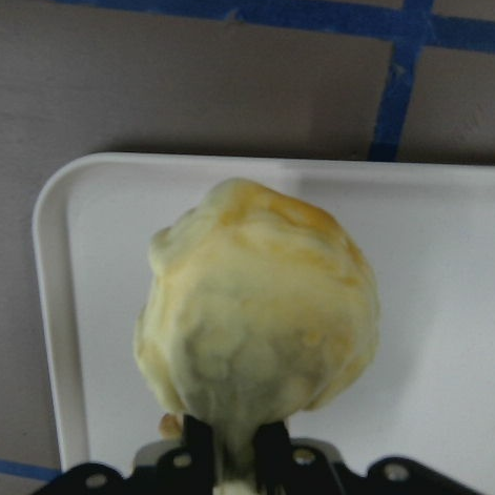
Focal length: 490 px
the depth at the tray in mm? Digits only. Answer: 207
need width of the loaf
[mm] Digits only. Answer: 76
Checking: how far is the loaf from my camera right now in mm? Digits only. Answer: 133
